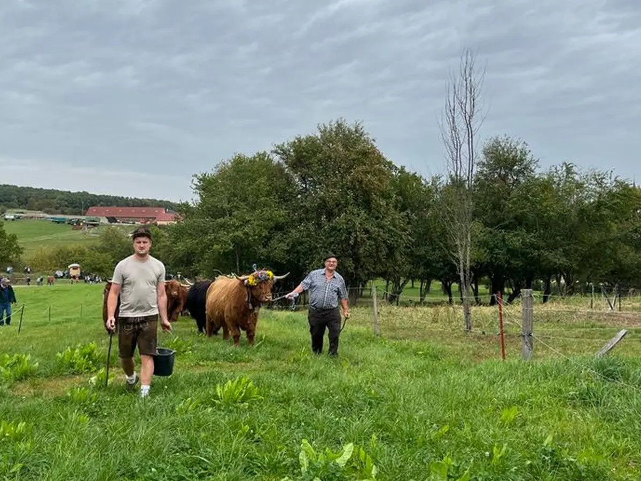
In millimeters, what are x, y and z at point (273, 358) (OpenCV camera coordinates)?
(-749, 1879, 8830)

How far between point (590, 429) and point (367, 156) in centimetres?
2907

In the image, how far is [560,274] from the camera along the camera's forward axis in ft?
134

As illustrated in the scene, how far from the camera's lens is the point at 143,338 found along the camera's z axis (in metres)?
5.92

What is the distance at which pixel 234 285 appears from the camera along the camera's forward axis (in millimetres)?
10562

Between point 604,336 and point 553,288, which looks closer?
point 604,336

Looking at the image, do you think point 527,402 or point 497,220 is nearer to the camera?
point 527,402

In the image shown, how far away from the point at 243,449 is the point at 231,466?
327mm

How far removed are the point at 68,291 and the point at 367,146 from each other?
28006 millimetres

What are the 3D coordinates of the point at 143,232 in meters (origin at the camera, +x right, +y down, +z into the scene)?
(-1.90, -0.09, 5.89)

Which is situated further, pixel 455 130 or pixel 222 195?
pixel 222 195

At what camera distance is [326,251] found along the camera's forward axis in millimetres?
30675

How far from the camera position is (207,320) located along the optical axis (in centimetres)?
1124

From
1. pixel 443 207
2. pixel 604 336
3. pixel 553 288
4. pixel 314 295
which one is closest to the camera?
pixel 314 295

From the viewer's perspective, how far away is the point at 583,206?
1381 inches

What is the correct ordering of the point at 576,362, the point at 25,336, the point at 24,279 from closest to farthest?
1. the point at 576,362
2. the point at 25,336
3. the point at 24,279

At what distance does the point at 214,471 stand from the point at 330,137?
3114 cm

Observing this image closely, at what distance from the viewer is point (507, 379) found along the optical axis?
6410mm

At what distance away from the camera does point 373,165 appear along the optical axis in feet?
107

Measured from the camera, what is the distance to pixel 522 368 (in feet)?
22.5

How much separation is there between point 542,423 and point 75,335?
9.66m

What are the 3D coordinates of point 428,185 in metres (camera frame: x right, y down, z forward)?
(7.38, -3.78, 38.24)

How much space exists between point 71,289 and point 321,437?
47.5 metres
